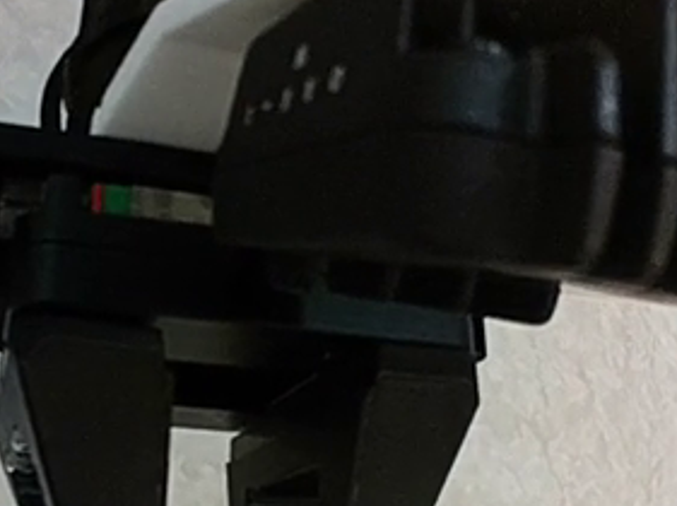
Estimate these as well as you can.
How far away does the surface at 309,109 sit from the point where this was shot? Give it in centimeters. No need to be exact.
Roughly 6 centimeters from the viewpoint.

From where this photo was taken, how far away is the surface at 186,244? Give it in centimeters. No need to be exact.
Its depth is about 11 centimeters.

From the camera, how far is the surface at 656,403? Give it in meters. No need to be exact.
Around 0.67 meters.

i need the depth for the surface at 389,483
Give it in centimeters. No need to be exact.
Looks like 12 centimeters.

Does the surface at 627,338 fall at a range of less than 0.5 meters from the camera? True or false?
false

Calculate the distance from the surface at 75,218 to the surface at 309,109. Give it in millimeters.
53 millimeters or so.

